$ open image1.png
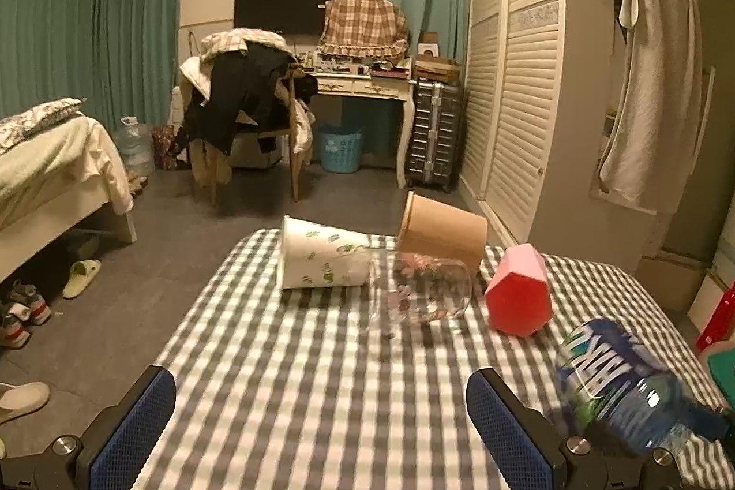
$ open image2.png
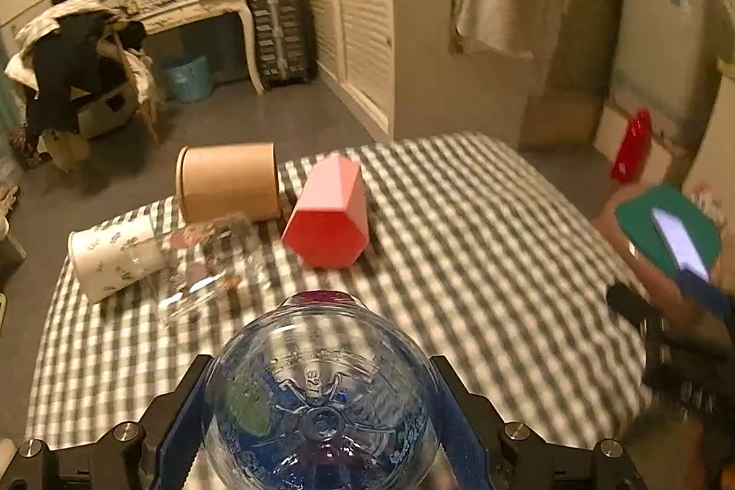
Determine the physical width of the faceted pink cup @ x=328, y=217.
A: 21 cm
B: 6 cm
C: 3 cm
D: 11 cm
B
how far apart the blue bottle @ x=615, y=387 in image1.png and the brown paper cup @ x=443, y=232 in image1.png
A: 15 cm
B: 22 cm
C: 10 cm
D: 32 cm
B
